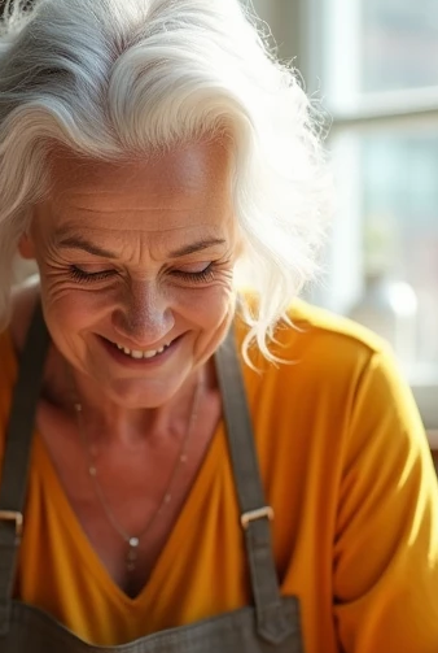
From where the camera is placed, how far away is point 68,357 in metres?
1.79

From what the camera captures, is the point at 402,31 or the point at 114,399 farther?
the point at 402,31

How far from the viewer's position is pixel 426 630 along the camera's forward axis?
5.73 feet

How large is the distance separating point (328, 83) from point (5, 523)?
210cm

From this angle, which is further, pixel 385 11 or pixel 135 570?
pixel 385 11

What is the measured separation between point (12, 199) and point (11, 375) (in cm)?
25

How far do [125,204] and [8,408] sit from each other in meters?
0.37

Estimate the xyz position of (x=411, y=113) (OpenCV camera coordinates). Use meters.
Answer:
(0.38, -0.42, 3.56)

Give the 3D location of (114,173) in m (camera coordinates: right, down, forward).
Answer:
(-0.10, -0.14, 1.66)

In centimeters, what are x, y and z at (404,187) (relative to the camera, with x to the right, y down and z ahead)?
(38, -28, 363)

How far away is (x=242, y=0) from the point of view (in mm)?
3650

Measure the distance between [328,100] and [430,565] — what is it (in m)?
2.11

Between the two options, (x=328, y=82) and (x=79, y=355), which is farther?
(x=328, y=82)

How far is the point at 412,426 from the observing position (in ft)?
6.21

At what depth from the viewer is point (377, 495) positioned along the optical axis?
183 centimetres

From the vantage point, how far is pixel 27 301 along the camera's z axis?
201 centimetres

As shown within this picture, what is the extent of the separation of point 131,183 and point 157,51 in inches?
5.1

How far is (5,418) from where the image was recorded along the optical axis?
1.91 metres

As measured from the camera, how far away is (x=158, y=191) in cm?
165

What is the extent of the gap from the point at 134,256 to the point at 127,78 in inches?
6.5

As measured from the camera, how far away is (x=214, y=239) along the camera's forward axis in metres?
1.68
